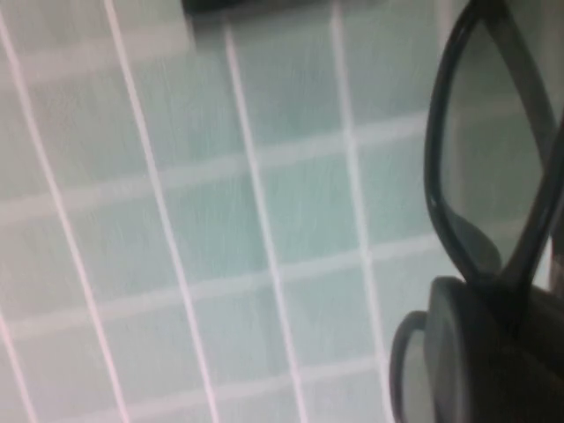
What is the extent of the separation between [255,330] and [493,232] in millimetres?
118

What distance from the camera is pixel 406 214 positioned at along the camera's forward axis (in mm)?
240

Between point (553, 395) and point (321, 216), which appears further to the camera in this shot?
point (321, 216)

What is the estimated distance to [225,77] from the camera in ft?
0.737

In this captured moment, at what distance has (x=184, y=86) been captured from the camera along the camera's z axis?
0.225m

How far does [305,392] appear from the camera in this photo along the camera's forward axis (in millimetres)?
260

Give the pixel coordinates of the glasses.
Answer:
(433,167)

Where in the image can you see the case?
[255,4]

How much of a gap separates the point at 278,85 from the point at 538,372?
17.7cm

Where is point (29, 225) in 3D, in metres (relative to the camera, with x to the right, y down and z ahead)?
(-0.112, 0.001, 0.240)

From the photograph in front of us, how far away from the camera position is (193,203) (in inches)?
9.37

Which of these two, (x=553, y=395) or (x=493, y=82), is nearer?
(x=553, y=395)

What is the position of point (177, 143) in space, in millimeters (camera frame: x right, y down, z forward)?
(-44, -35, 231)

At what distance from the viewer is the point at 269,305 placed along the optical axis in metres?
0.250

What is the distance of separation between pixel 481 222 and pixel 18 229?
8.17 inches

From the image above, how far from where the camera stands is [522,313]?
97 millimetres

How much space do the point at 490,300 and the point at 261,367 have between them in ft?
0.567

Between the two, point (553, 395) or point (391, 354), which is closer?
point (553, 395)

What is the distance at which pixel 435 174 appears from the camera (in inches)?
9.32
